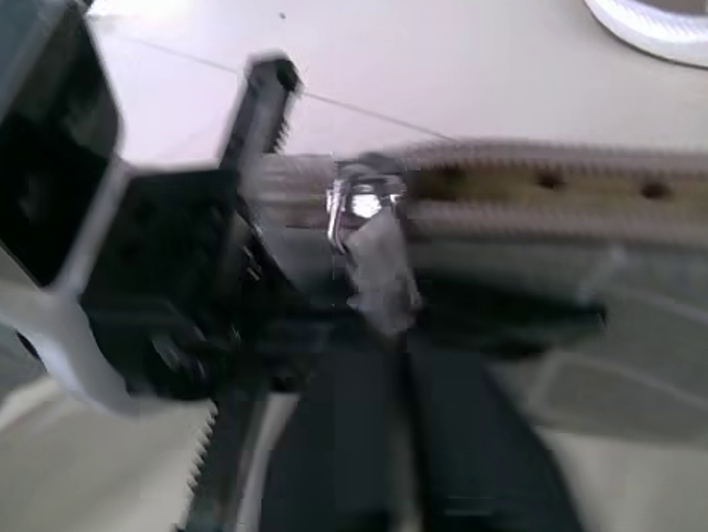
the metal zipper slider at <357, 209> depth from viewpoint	3.4in
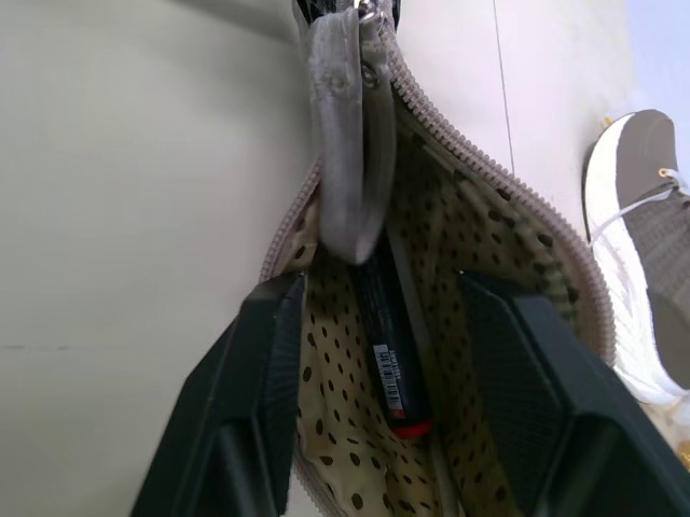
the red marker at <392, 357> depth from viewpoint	5.7in
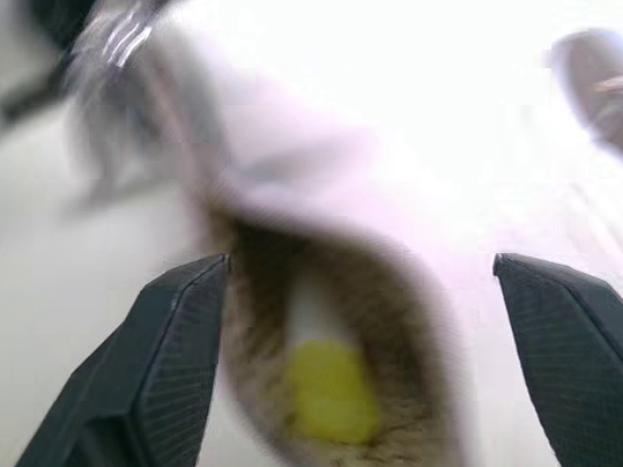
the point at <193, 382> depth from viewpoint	3.0in
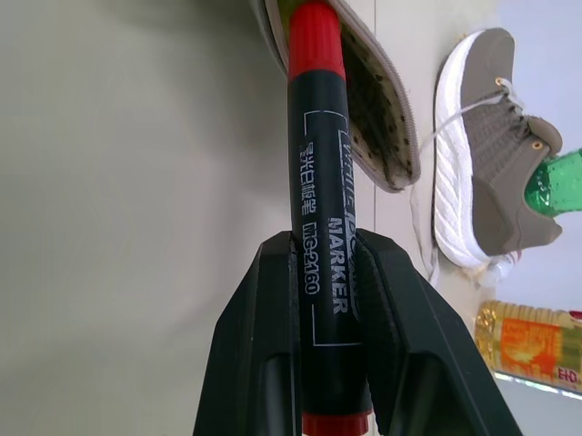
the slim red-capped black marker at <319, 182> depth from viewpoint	3.6in
